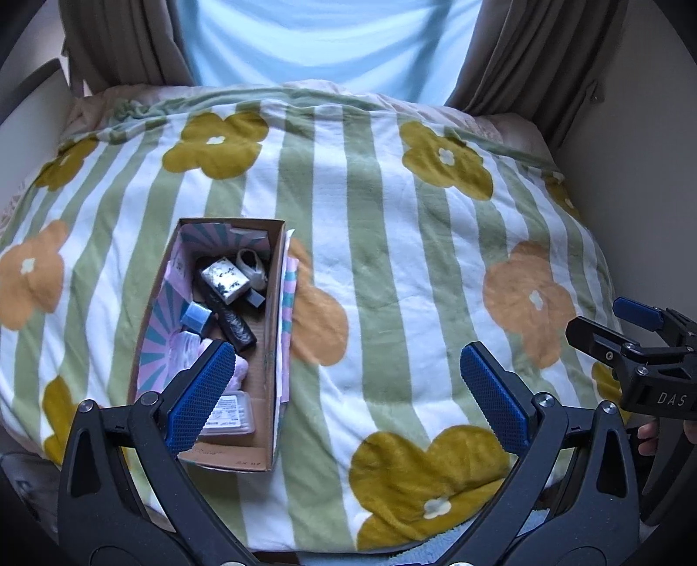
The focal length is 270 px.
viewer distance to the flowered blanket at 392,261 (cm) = 47.8
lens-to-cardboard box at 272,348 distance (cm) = 27.2
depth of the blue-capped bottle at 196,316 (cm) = 33.2
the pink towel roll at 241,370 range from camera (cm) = 31.2
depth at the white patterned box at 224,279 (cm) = 35.7
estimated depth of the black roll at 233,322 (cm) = 34.8
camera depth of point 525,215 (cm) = 53.7
